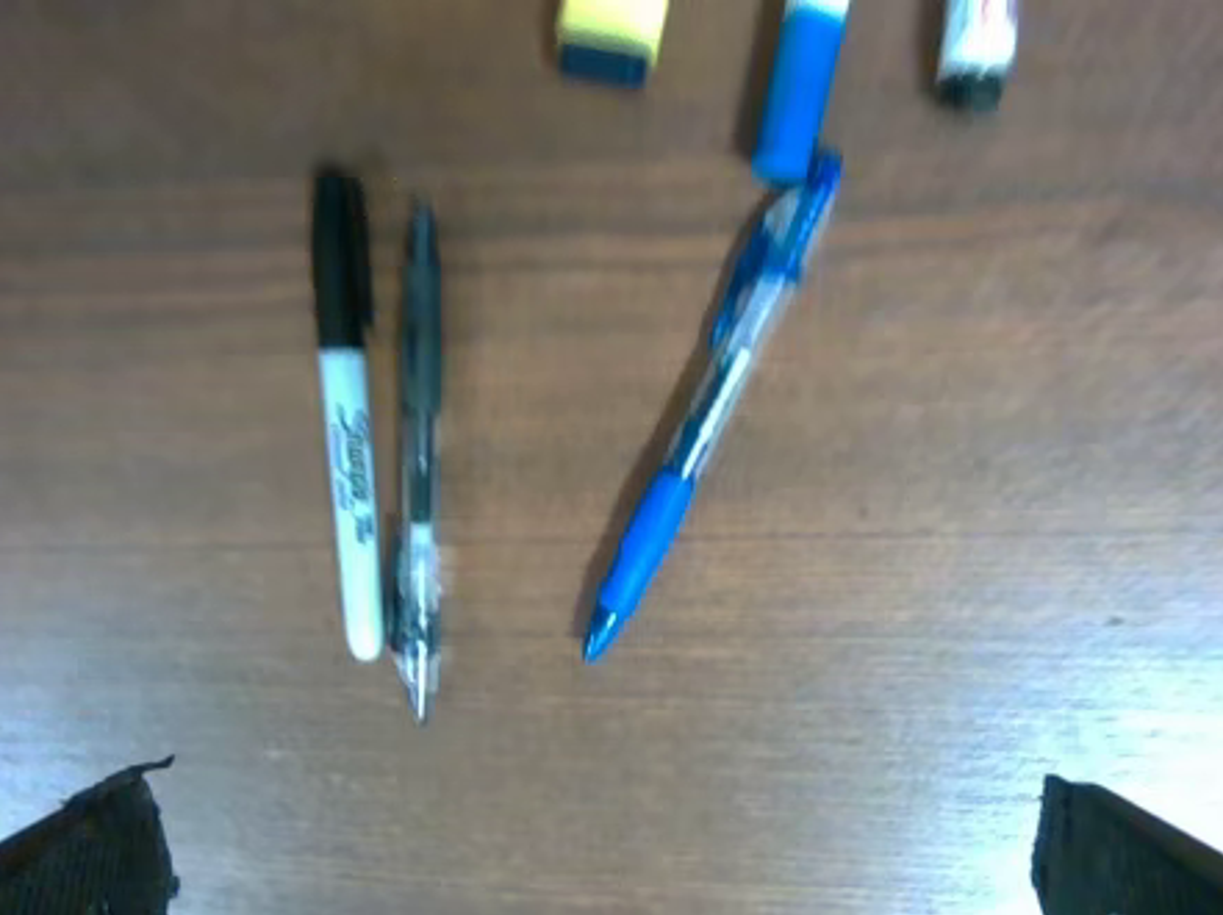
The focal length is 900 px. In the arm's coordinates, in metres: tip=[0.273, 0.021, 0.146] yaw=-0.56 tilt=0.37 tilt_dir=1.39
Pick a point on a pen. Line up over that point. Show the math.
Pen: at (769, 264)
Going straight down, the gripper lands at: (691, 578)
Error right in the picture ~ 0.019 m
Error up in the picture ~ 0.083 m
Picture right, in the arm's axes = (cos(yaw), sin(yaw)) = (cos(-0.56), sin(-0.56)) = (0.847, -0.531)
Picture up, in the arm's axes = (-sin(yaw), cos(yaw)) = (0.531, 0.847)
Move = error right * picture right + error up * picture up = 0.019 * (0.847, -0.531) + 0.083 * (0.531, 0.847) = (0.060, 0.060) m
New position = tip + move = (0.273, 0.021) + (0.060, 0.060) = (0.333, 0.081) m
Distance to move = sqrt(0.060**2 + 0.060**2) = 0.085 m
Lined up before the move (within 0.02 m)? 0.085 >= 0.02, so no
